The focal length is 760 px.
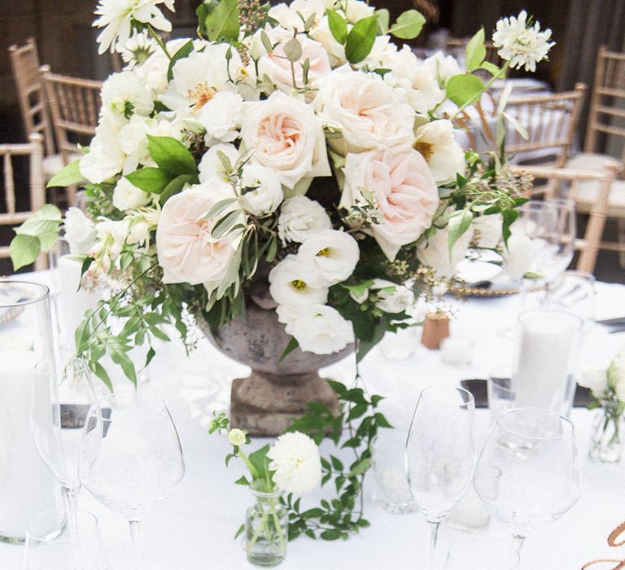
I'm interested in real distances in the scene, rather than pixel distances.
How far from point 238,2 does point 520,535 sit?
716 mm

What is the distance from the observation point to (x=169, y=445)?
765mm

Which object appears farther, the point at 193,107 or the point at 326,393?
the point at 326,393

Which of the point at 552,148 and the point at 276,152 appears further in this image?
the point at 552,148

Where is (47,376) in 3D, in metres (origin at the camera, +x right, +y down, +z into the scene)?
(-0.26, 0.09, 0.76)

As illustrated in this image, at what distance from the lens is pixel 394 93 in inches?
36.0

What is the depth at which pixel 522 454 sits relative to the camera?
0.77 meters

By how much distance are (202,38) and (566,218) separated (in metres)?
0.83

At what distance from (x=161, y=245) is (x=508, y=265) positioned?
469 mm

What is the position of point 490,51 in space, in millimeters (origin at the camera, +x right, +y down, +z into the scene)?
(1081, -1418, 4652)

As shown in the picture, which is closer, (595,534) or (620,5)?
(595,534)

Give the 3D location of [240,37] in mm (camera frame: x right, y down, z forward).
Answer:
(-95, -325, 1007)

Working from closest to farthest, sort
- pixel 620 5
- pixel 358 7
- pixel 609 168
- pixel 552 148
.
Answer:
pixel 358 7
pixel 609 168
pixel 552 148
pixel 620 5

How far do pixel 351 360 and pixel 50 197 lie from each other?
3.45m

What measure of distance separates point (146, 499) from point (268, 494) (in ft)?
0.45

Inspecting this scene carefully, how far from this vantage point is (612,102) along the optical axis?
501 cm

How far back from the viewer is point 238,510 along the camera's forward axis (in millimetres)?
940

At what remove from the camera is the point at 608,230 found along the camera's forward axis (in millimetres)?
4539

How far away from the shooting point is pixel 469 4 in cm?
606

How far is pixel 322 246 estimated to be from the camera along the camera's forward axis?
86 centimetres

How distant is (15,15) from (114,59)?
25.8 inches

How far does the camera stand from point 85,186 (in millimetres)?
1045

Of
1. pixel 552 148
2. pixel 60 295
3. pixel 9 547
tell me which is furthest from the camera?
pixel 552 148
